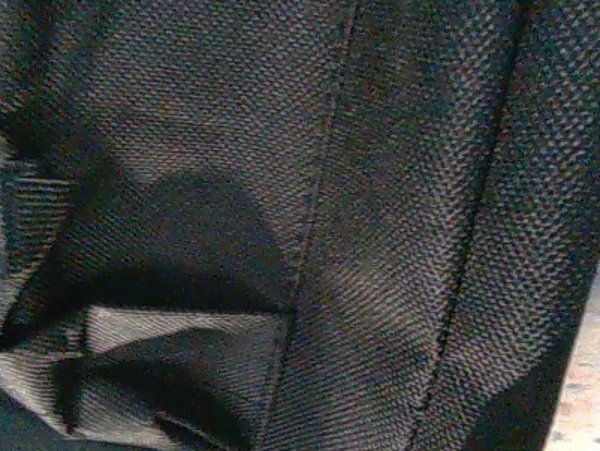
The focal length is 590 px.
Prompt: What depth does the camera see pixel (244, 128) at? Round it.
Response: 11 centimeters

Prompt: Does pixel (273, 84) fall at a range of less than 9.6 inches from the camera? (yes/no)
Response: Yes

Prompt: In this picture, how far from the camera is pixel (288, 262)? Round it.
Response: 12 centimeters

